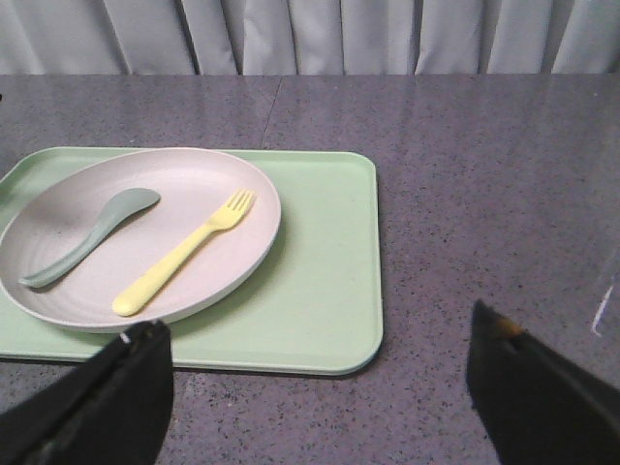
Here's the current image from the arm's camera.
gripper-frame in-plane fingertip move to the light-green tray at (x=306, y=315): left: 0.005 m, then down: 0.117 m
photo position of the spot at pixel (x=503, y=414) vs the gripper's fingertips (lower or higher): lower
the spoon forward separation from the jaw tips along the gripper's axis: 0.318 m
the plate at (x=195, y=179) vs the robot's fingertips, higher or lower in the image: higher
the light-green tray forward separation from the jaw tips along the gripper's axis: 0.206 m
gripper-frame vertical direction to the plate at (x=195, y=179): down
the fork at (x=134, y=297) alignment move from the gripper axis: left: 0.134 m, then down: 0.109 m
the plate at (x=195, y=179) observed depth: 0.478 m
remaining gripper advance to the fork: 0.217 m
